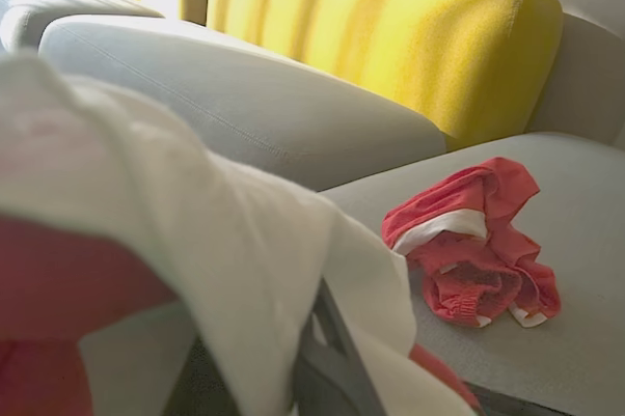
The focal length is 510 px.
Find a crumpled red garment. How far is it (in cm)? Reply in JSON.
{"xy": [472, 256], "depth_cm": 46.6}
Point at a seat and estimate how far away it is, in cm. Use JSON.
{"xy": [623, 277], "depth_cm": 58.2}
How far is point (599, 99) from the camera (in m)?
1.130
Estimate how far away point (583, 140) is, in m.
1.080
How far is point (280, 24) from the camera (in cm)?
146.6
